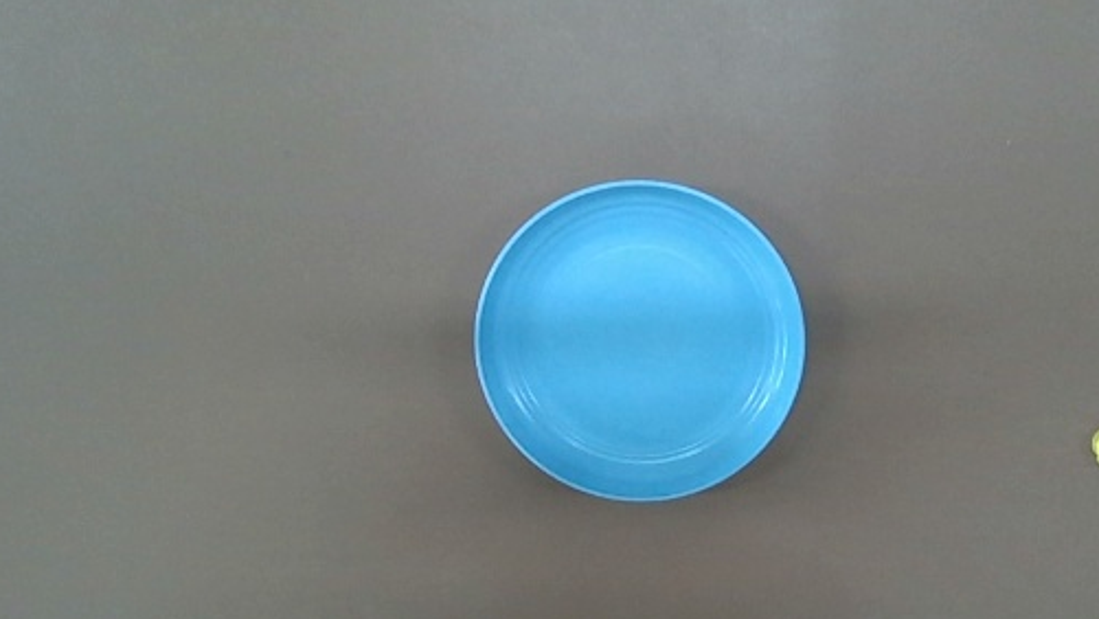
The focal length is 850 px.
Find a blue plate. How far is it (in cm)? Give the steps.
Position in the image: (639, 341)
Edges: (474, 341), (806, 341)
Span in the image = 806 − 474 = 332 px
True span ≈ 19.7 cm
Distance from the camera = focal length × true span ÷ span in the image = 850 × 19.7 ÷ 332 = 50.4 cm
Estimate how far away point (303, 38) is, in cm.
48.7
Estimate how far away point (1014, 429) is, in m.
0.542
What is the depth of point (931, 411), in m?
0.540
